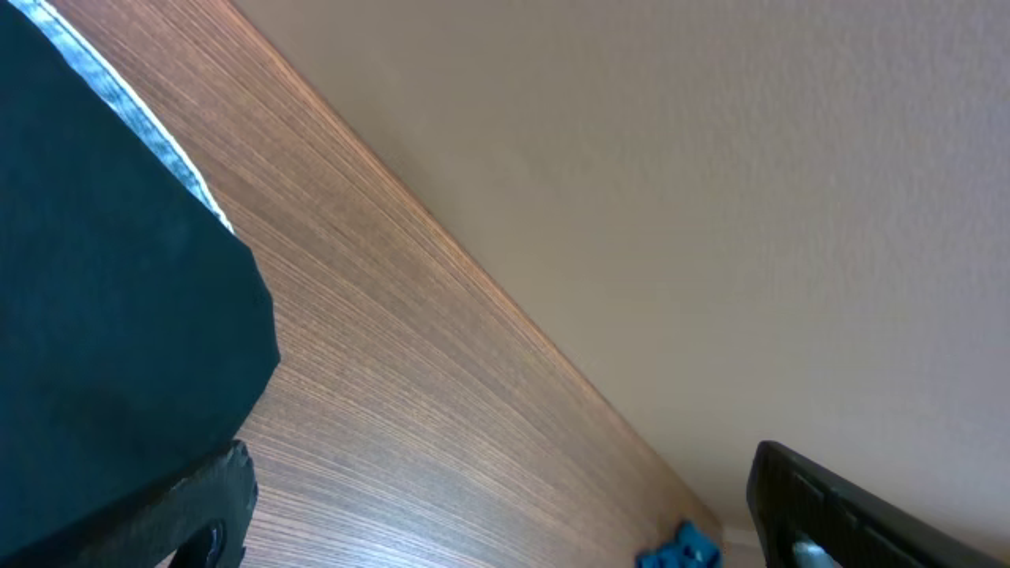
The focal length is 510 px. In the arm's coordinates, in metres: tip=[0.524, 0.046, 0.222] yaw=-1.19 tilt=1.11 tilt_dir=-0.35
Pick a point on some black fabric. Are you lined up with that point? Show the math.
Black fabric: at (138, 340)
Where the gripper would land if lowered vertically: (155, 443)
Gap right in the picture ≈ -0.013 m
Gap up in the picture ≈ 0.037 m
Picture right, in the arm's axes = (cos(yaw), sin(yaw)) = (cos(-1.19), sin(-1.19)) = (0.372, -0.928)
Picture up, in the arm's axes = (-sin(yaw), cos(yaw)) = (0.928, 0.372)
Move = gap right × picture right + gap up × picture up = -0.013 × (0.372, -0.928) + 0.037 × (0.928, 0.372) = (0.029, 0.026) m
New position = tip + move = (0.524, 0.046) + (0.029, 0.026) = (0.553, 0.072) m
Length of the move = √(0.029² + 0.026²) = 0.039 m
Lined up (within 0.02 m)? 0.039 ≥ 0.02, so no
